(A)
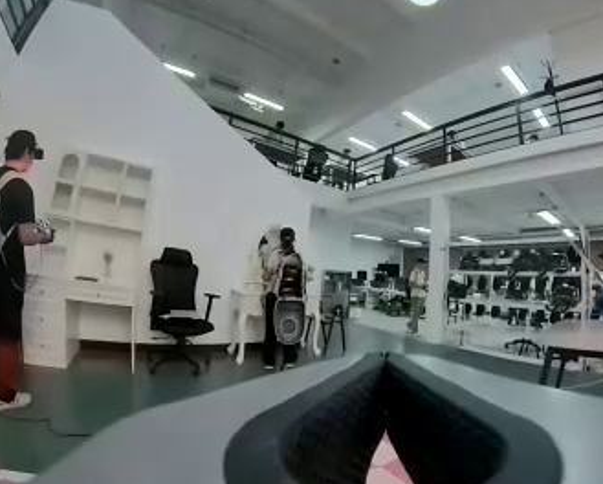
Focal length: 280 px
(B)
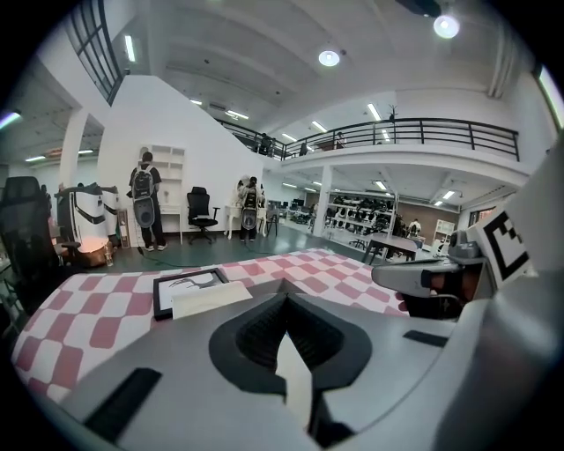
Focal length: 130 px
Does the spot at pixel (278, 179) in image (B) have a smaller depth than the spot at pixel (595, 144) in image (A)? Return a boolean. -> false
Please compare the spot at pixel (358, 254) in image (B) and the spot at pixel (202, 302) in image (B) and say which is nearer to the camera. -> the spot at pixel (202, 302) in image (B)
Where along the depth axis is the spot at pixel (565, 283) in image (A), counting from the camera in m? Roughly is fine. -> around 2.3 m
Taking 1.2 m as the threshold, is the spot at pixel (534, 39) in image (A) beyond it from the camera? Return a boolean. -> true
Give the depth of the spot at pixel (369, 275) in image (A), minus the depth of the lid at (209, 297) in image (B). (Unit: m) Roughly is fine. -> 5.4 m
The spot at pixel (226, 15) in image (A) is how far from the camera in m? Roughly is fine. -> around 4.3 m
